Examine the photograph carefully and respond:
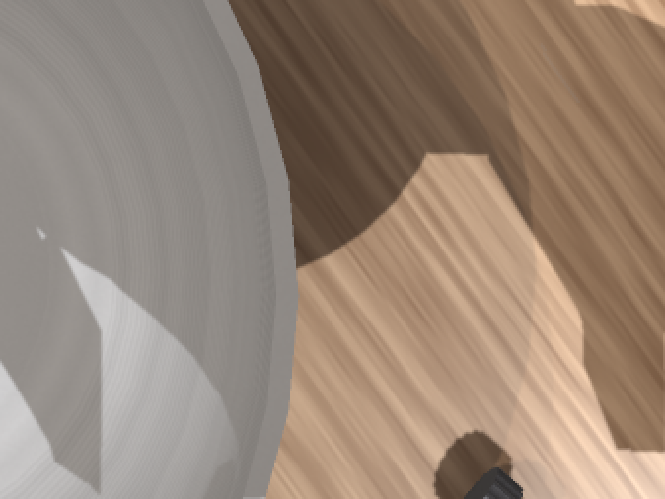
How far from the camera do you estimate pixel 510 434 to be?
17.5cm

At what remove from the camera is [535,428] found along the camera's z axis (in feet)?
0.571

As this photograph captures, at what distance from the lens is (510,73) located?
0.170 meters

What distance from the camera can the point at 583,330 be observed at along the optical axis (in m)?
0.172

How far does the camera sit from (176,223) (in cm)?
16.6

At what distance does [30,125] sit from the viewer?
0.180 metres

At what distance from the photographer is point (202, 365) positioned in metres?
0.160

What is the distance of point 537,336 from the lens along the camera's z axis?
17.3cm

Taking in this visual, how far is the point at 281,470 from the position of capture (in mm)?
182
